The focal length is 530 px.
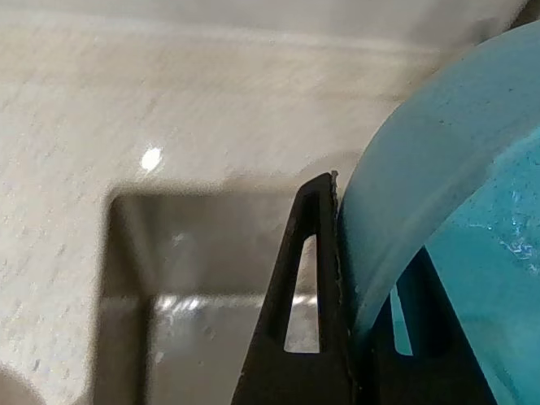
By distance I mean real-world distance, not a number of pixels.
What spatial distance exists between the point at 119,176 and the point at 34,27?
12.3 centimetres

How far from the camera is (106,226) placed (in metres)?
0.359

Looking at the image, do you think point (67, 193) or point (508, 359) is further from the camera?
point (67, 193)

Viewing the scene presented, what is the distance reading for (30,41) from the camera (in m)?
0.388

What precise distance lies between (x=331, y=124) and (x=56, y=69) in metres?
0.212

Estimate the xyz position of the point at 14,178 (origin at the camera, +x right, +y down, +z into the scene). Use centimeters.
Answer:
(-17.2, -1.6, 36.2)

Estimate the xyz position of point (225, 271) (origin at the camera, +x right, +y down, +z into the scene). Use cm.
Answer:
(-4.2, 6.6, 50.4)

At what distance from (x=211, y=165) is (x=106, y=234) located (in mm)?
89

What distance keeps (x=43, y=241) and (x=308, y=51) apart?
0.236 metres

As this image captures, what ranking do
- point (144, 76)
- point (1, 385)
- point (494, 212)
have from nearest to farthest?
point (494, 212) < point (1, 385) < point (144, 76)

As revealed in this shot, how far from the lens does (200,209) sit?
0.406m

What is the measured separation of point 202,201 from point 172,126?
60 mm

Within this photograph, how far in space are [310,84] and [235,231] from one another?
13.4 cm

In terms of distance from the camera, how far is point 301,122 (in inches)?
16.44

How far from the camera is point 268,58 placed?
41.5 cm

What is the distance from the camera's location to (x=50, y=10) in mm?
380

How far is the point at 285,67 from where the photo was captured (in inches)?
16.58

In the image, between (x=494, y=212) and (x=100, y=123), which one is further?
(x=100, y=123)

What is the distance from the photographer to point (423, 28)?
1.361ft

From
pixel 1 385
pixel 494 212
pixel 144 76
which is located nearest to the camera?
pixel 494 212

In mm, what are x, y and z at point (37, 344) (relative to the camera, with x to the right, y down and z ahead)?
(-137, 84, 315)

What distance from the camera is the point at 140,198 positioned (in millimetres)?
382
